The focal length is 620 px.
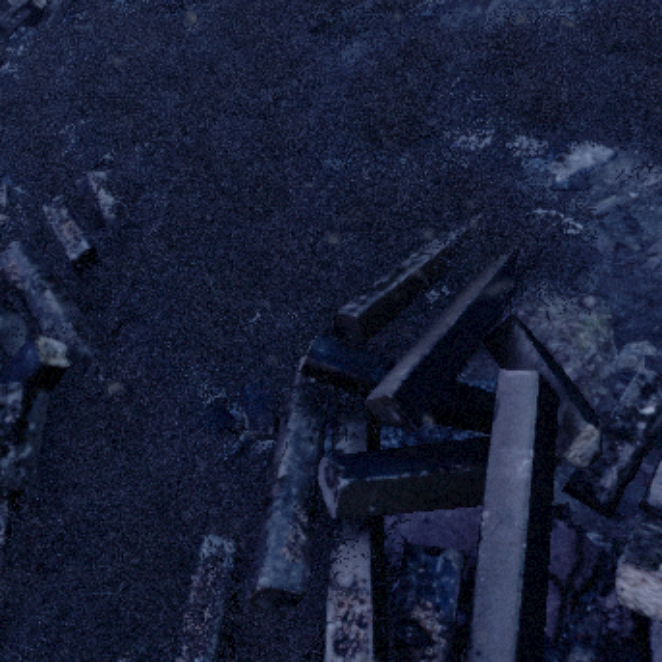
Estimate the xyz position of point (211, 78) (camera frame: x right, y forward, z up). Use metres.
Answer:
(-1.18, 5.71, 2.47)

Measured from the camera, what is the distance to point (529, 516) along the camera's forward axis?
2528 mm

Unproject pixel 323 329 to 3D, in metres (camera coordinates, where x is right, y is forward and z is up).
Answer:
(-0.06, 3.51, 0.02)

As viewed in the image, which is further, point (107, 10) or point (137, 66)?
point (107, 10)

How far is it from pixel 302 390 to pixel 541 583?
139cm

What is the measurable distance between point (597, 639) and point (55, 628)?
7.07ft

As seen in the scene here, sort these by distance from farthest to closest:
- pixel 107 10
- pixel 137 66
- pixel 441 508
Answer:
pixel 107 10 → pixel 137 66 → pixel 441 508

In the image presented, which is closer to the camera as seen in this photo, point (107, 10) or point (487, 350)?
point (487, 350)

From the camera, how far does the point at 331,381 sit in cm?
315

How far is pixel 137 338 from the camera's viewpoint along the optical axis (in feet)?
12.0

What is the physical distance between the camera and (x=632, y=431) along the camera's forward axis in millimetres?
2947

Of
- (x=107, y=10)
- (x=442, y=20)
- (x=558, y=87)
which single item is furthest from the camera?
(x=107, y=10)

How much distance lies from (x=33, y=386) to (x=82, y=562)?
3.47 ft

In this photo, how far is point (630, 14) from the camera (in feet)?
15.1

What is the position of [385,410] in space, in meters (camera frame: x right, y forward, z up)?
(0.22, 2.81, -0.34)

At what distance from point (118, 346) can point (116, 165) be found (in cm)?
223

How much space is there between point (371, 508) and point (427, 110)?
3399mm

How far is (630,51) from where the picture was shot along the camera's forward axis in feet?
14.1

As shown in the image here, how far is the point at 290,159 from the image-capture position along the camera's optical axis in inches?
188

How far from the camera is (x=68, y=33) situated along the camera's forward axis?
25.2ft

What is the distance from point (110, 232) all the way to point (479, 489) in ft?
11.0

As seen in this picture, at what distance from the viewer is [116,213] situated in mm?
4853

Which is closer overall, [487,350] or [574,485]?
[574,485]
